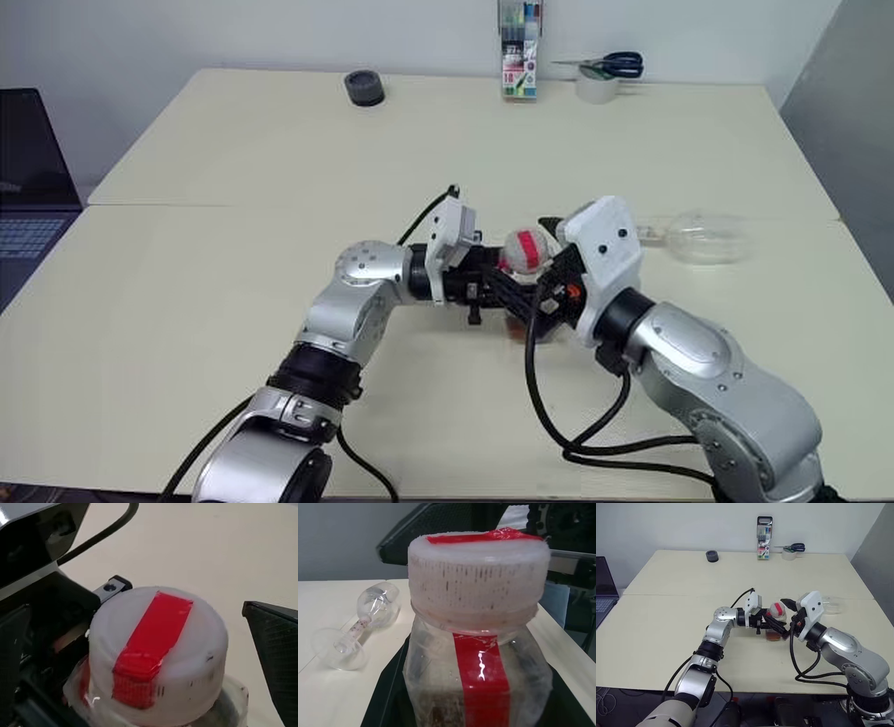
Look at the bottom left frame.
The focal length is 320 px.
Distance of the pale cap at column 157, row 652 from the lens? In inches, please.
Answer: 3.5 inches
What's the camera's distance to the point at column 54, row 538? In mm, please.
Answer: 109 millimetres
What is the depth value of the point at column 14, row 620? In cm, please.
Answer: 8.2 centimetres
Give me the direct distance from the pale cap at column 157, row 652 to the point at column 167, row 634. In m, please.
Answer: 0.007 metres
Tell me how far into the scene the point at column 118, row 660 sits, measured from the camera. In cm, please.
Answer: 8.8 centimetres
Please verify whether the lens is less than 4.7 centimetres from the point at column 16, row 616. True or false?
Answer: false
